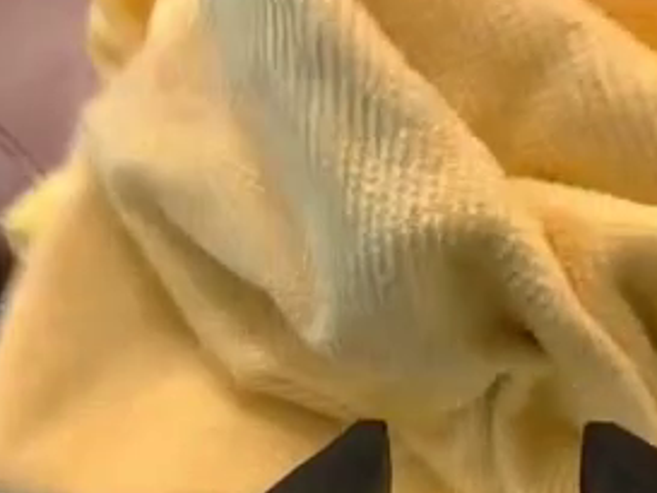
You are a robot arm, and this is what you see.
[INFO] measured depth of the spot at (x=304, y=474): 84 millimetres
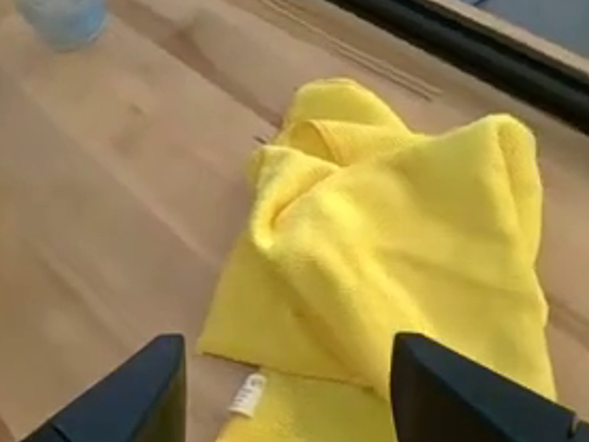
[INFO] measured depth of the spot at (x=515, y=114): 392 millimetres
